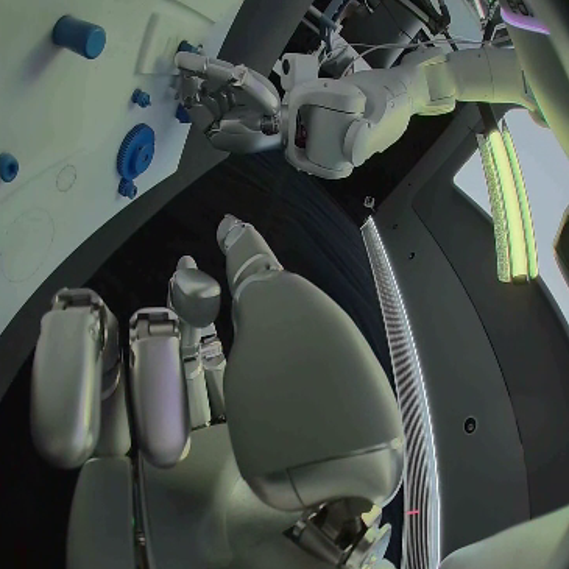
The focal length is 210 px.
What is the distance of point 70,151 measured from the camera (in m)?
0.10

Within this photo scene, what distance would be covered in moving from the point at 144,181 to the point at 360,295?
1827mm

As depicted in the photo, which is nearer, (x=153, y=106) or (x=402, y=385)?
(x=153, y=106)

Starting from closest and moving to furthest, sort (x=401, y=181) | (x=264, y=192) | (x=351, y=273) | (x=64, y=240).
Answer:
1. (x=64, y=240)
2. (x=264, y=192)
3. (x=351, y=273)
4. (x=401, y=181)

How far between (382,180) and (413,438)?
8.328 feet

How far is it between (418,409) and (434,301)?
2.409 feet

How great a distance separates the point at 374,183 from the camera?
2.73 m

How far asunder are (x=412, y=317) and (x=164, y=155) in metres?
1.98

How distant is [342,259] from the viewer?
192.2cm

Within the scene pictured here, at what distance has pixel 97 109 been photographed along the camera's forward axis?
112mm

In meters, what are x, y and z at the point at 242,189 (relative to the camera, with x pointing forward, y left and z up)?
(1.341, 0.269, 0.515)

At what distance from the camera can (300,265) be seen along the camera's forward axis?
1373mm

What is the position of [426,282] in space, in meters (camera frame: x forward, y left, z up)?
(1.732, -1.310, 0.027)

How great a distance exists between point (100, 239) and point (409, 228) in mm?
2662

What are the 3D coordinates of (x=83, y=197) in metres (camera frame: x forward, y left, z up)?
(0.148, 0.207, 0.080)

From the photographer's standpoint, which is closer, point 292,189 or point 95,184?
point 95,184

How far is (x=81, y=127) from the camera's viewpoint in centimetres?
10.4

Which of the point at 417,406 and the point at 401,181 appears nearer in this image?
the point at 417,406

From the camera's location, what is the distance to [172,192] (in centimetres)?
41.9

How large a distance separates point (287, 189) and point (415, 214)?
1.55 metres

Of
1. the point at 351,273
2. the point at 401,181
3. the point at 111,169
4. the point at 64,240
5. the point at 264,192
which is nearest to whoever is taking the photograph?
the point at 64,240

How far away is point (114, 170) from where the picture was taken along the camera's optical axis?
18.2 cm

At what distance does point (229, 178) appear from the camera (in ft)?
4.32
